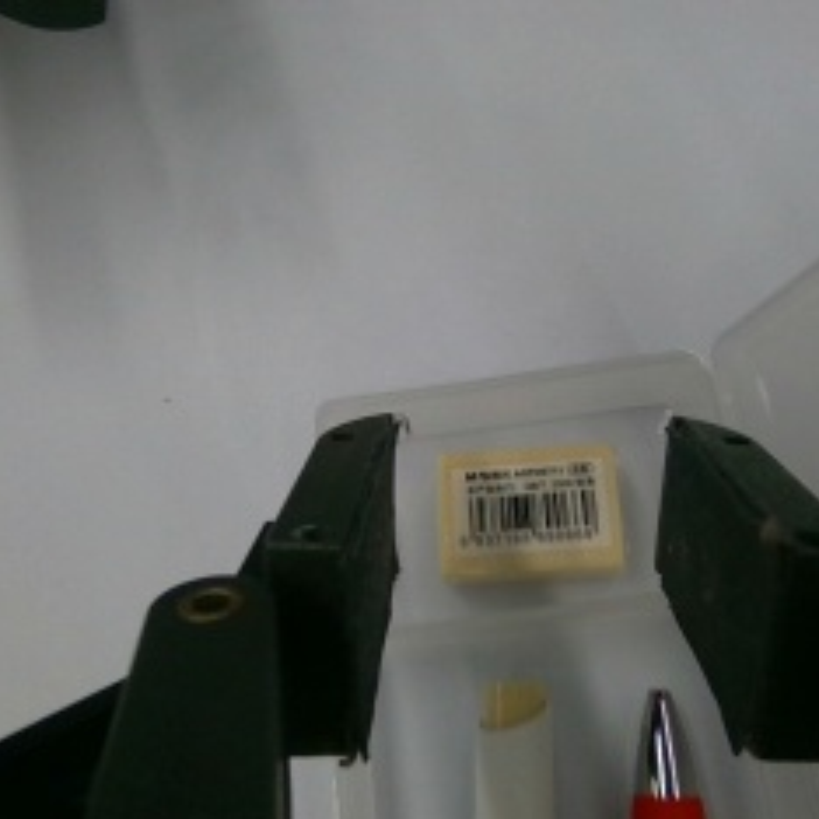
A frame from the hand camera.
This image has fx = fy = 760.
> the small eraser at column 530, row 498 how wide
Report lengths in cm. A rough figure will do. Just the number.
3
